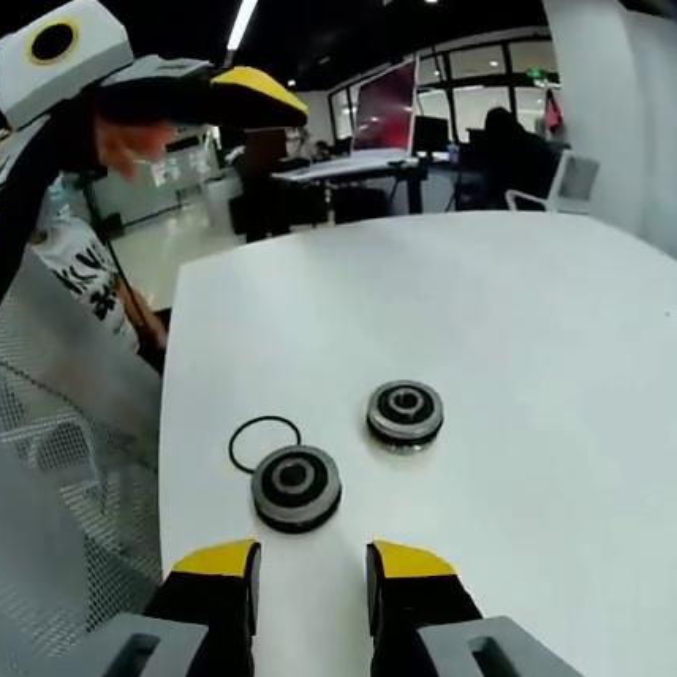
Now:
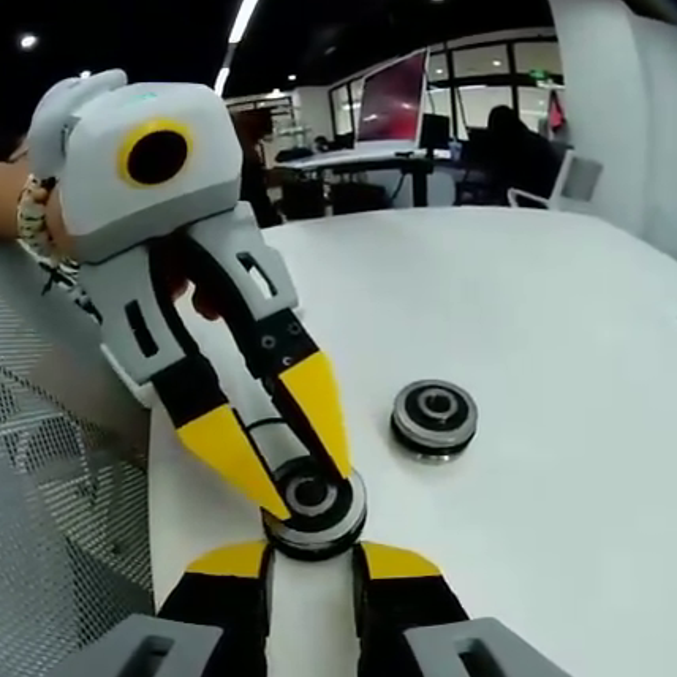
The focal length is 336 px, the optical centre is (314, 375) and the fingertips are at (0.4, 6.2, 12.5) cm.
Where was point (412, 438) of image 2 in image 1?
[383, 431]
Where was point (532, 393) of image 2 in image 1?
[502, 389]
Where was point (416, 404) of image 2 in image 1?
[387, 402]
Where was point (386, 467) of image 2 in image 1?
[361, 456]
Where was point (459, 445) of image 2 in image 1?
[427, 436]
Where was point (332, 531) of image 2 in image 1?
[311, 507]
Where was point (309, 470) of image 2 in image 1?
[291, 457]
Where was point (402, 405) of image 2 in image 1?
[375, 403]
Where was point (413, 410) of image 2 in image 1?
[384, 407]
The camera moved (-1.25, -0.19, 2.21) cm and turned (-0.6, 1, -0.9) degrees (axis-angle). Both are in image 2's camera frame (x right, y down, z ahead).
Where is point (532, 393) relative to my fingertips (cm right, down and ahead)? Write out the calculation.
In image 1: (502, 389)
Lens distortion: too large to triangulate
Estimated depth ≈ 17.0 cm
Right of the camera ≈ 13.0 cm
Down from the camera ≈ 1.1 cm
From the fingertips = (right, down, depth) - fingertips = (13.0, 1.1, 17.0) - (0.4, 6.2, 12.5) = (12.6, -5.1, 4.5) cm
If I closed now, would that point be between the fingertips? no
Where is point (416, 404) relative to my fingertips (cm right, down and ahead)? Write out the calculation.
In image 1: (387, 402)
Lens distortion: small
With the camera's turn undone = (387, 402) rotated by (0.6, -1, 0.9) degrees = (380, 399)
Parallax in x = 380 - 416 = -36 px
Pixels from centre = 380 - 314 = 66 px
Depth = (focal length × move right - pixels from centre × move ahead) / parallax = (336 × (-1.25) - 66 × 2.21) / (-36) = (-420 - 145.86) / (-36) = -565.86 / (-36) = 15.7 cm
Right of the camera ≈ 5.0 cm
Down from the camera ≈ 1.4 cm
From the fingertips = (right, down, depth) - fingertips = (5.0, 1.4, 15.7) - (0.4, 6.2, 12.5) = (4.6, -4.8, 3.2) cm
If I closed now, would that point be between the fingertips? no
